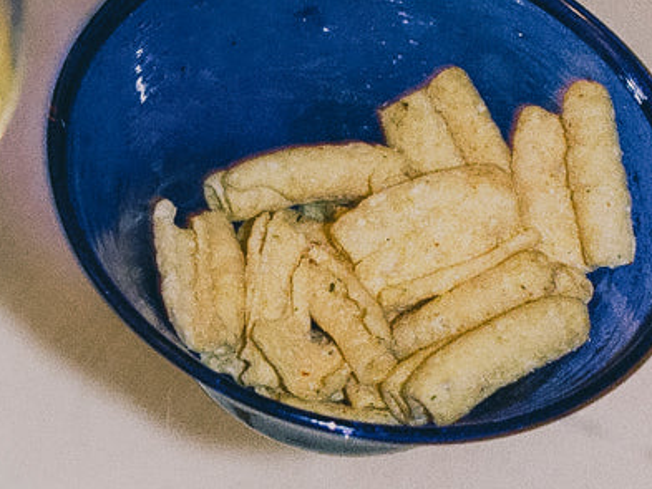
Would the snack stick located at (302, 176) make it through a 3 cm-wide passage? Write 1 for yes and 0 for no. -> 1
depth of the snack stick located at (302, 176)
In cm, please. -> Roughly 80.3 cm.
